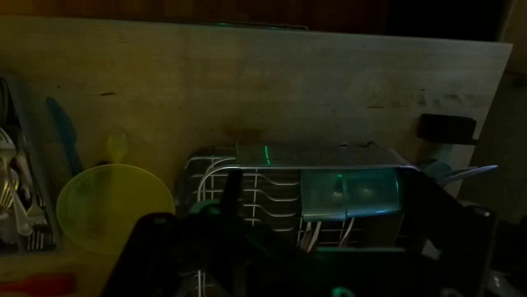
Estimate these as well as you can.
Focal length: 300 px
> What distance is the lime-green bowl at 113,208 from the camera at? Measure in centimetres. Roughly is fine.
It's roughly 54 centimetres from the lens.
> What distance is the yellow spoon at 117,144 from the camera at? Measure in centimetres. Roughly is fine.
It's roughly 49 centimetres from the lens.
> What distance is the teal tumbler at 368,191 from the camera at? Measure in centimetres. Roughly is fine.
It's roughly 47 centimetres from the lens.
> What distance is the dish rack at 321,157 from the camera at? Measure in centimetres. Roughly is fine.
It's roughly 48 centimetres from the lens.
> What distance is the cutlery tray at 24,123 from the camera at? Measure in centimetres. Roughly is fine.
It's roughly 42 centimetres from the lens.
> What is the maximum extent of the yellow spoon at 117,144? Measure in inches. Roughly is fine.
It comes to about 2 inches.
